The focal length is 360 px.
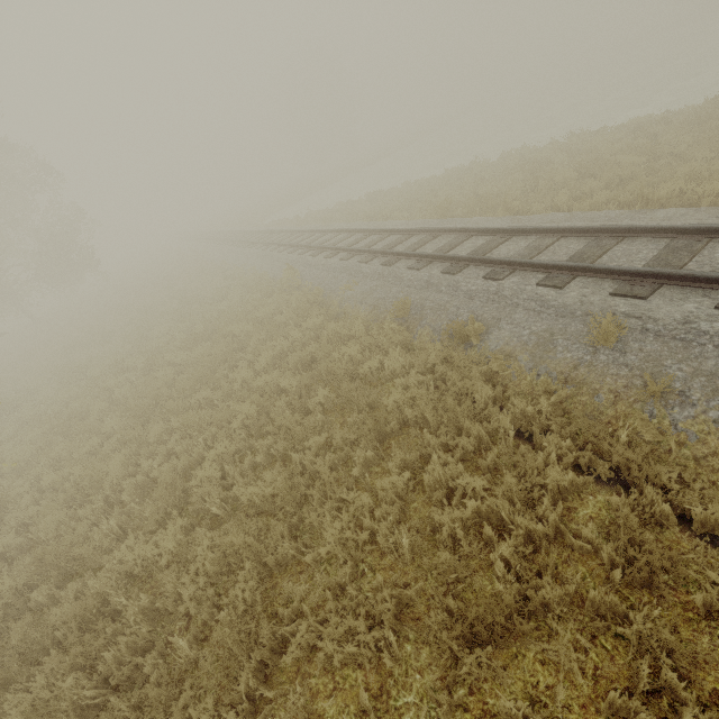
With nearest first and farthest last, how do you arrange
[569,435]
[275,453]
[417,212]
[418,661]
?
[418,661], [569,435], [275,453], [417,212]

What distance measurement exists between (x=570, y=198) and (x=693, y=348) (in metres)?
7.91

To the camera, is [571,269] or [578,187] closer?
[571,269]

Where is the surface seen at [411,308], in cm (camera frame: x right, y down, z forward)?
(115, -112, 791)

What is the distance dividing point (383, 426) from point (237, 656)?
3134 mm

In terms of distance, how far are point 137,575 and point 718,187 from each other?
12.2m

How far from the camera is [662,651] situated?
2.67m

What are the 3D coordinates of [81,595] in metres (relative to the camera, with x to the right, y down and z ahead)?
(-3.66, 3.11, 4.73)

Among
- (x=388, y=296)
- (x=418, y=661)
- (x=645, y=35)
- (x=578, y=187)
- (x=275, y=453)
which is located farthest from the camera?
(x=645, y=35)

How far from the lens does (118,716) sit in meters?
3.54

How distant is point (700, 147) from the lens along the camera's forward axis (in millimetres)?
9844

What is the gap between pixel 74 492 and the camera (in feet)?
23.4

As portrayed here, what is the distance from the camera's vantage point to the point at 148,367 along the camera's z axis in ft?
36.9

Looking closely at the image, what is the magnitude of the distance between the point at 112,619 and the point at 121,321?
16557mm

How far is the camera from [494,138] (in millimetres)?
30719

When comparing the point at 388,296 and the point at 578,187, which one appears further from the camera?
the point at 578,187

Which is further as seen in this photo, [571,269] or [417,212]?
[417,212]

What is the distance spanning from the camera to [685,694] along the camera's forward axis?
246cm

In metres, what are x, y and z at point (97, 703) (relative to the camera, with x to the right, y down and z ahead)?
(-2.84, 3.73, 3.89)

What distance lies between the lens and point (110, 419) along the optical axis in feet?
30.3

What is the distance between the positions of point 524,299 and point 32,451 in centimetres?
1220
